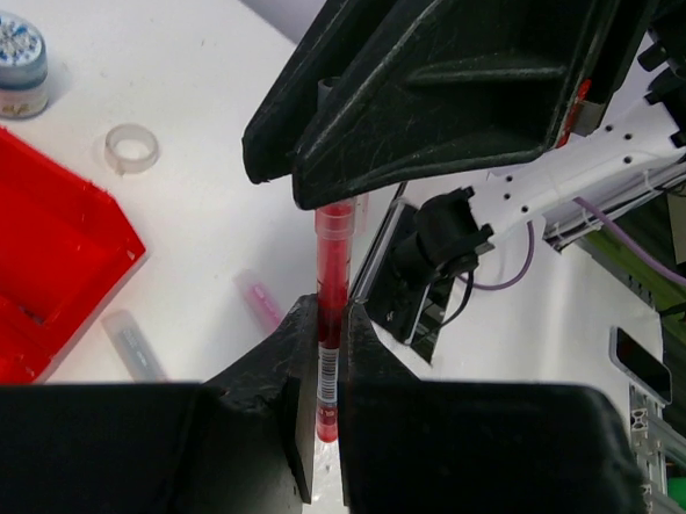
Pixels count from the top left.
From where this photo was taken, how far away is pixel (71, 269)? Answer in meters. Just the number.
0.41
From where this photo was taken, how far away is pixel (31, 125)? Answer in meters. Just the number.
0.45
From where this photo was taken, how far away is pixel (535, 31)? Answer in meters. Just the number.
0.12
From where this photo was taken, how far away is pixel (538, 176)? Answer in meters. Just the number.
0.46
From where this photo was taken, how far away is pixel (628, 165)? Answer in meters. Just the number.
0.42
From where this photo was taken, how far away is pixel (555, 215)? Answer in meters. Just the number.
0.80
